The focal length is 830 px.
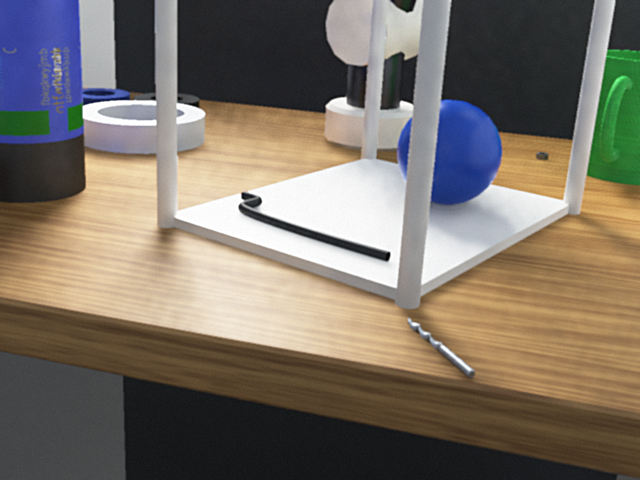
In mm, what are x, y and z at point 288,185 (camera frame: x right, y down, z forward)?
(-23, -39, 600)

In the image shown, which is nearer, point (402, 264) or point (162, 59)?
point (402, 264)

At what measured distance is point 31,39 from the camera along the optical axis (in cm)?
51.7

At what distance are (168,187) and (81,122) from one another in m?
0.10

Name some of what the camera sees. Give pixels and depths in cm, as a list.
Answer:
- ball [459,153]: 53.3 cm

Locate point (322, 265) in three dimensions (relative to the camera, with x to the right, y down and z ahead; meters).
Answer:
(0.001, 0.014, 0.454)

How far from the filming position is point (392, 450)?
1.25 meters

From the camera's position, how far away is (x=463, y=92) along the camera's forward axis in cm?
105.7

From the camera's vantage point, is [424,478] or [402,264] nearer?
[402,264]

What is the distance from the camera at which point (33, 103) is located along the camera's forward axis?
530 mm

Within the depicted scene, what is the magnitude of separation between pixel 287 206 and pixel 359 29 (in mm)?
238

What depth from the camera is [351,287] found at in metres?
0.44

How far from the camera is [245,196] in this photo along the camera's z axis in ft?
1.82

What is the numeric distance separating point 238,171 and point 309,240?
183 mm

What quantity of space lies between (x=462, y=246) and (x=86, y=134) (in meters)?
0.36

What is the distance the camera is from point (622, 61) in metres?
0.66

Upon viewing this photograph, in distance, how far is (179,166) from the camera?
660 millimetres

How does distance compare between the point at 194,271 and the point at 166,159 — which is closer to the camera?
the point at 194,271
